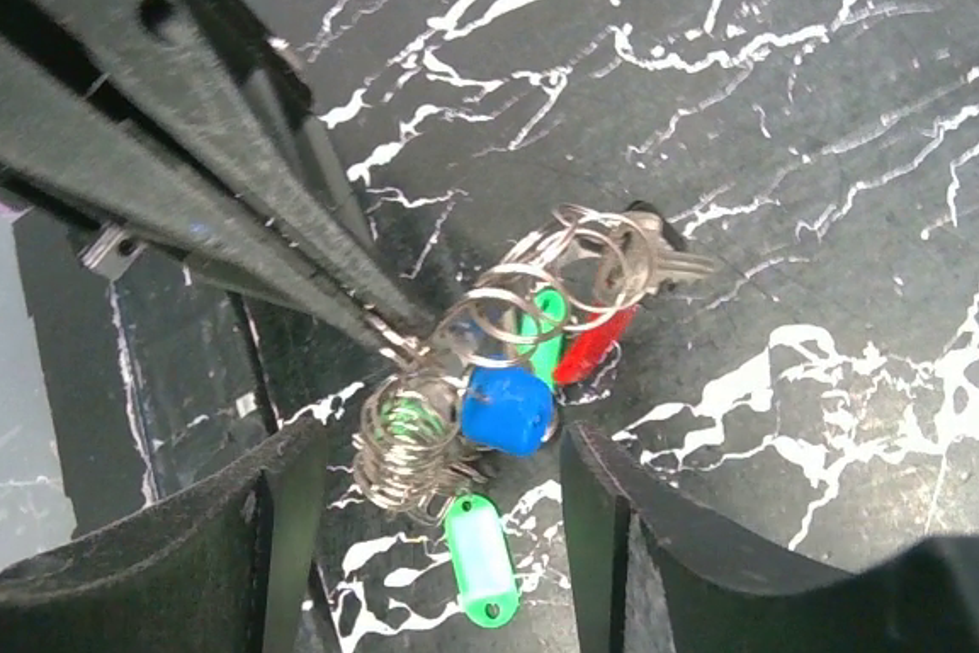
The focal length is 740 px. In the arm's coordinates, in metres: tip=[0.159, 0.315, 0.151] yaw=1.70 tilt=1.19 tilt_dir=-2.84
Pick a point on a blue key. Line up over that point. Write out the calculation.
Blue key: pixel (509, 407)
Going straight down, the gripper lands at: (590, 488)
Gap right in the image: about 0.005 m (measured in the arm's xy plane; from this camera angle, the point appears left of the landing spot)
Gap up in the image: about 0.012 m
Image right, in the arm's axes = (cos(yaw), sin(yaw)) = (cos(1.70), sin(1.70)) = (-0.129, 0.992)
Image up, in the arm's axes = (-sin(yaw), cos(yaw)) = (-0.992, -0.129)
Move = gap right * image right + gap up * image up = 0.005 * (-0.129, 0.992) + 0.012 * (-0.992, -0.129) = (-0.013, 0.003) m
Goal = tip + move = (0.159, 0.315) + (-0.013, 0.003) = (0.146, 0.318) m
Length of the move = sqrt((-0.013)^2 + 0.003^2) = 0.013 m
Lined up before moving (within 0.02 m)? 0.013 < 0.02, so yes
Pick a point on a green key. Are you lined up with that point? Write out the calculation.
Green key: pixel (488, 596)
Going straight down, the gripper lands at: (590, 488)
Gap right in the image: about -0.040 m
Gap up in the image: about -0.037 m
Image right, in the arm's axes = (cos(yaw), sin(yaw)) = (cos(1.70), sin(1.70)) = (-0.129, 0.992)
Image up, in the arm's axes = (-sin(yaw), cos(yaw)) = (-0.992, -0.129)
Move = gap right * image right + gap up * image up = -0.040 * (-0.129, 0.992) + (-0.037) * (-0.992, -0.129) = (0.042, -0.035) m
Goal = tip + move = (0.159, 0.315) + (0.042, -0.035) = (0.201, 0.280) m
Length of the move = sqrt(0.042^2 + (-0.035)^2) = 0.055 m
Lined up (within 0.02 m)? 0.055 >= 0.02, so no
